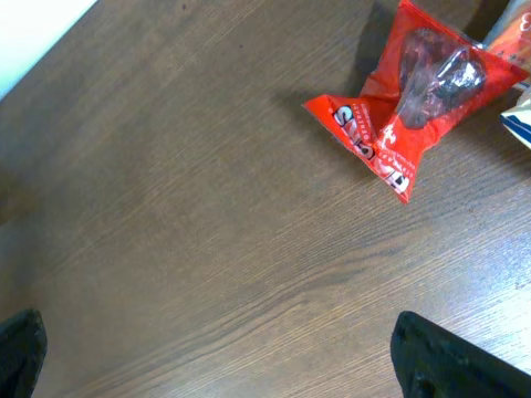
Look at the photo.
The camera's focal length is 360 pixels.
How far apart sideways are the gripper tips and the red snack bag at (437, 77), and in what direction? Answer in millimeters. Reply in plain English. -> 174 mm right, more or less.
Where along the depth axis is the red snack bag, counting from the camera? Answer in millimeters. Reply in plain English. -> 283 mm from the camera.
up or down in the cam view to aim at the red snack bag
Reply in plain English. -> Go up to aim at the red snack bag.
